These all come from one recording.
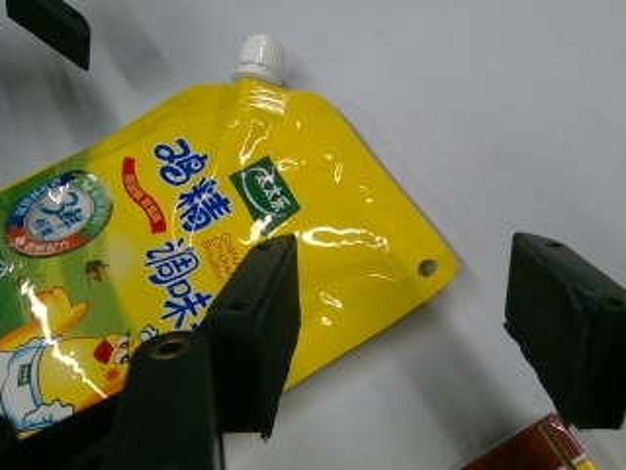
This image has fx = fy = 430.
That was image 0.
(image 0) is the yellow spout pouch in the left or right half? left
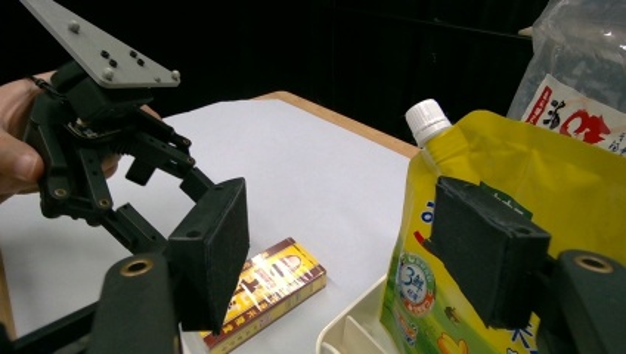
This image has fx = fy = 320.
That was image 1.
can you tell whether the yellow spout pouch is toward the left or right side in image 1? right
